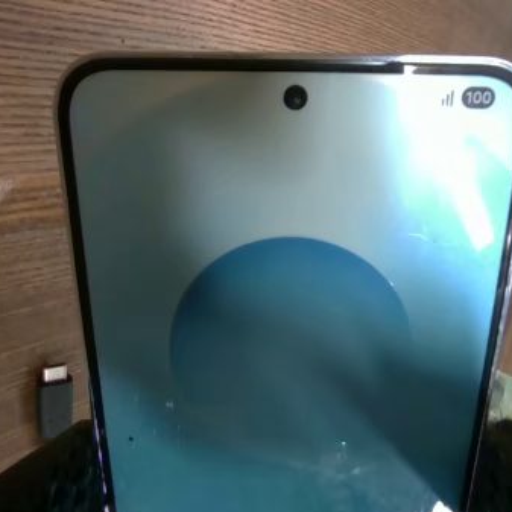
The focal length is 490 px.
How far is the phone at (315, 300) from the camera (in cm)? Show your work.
Physical span ≈ 7.0 cm
Edge pixels: (79, 300), (506, 300)
Span in the image = 506 - 79 = 427 px
Distance from the camera = focal length * physical span / span in the image = 490 * 7.0 / 427 = 8.0 cm
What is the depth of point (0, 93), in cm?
13.5
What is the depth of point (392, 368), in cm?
8.5
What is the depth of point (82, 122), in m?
0.073
